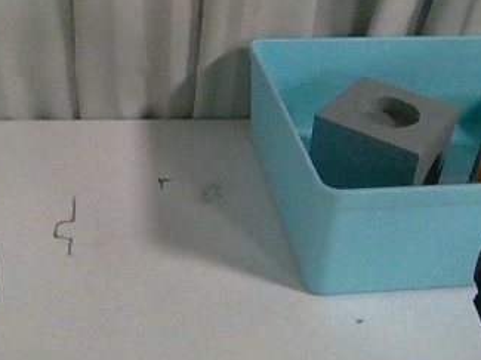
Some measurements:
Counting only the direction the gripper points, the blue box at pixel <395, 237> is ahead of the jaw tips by 23cm.
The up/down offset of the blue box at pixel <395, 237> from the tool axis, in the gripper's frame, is 20cm down.
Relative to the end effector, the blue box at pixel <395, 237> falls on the right.
